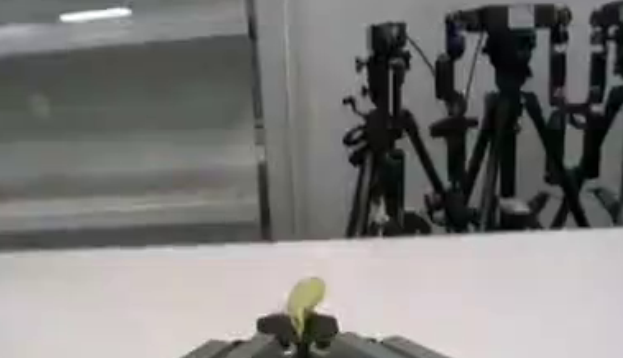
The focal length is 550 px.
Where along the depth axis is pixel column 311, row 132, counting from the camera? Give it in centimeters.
Around 160.1 cm.
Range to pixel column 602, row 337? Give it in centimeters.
Around 37.7 cm.
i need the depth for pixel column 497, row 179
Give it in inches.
Around 47.8 in.
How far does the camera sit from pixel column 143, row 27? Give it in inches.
Roughly 40.9 in from the viewpoint.
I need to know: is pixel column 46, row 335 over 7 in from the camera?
Yes.
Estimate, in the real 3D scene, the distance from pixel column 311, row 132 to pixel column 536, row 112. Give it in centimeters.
Looks like 62.6 cm.
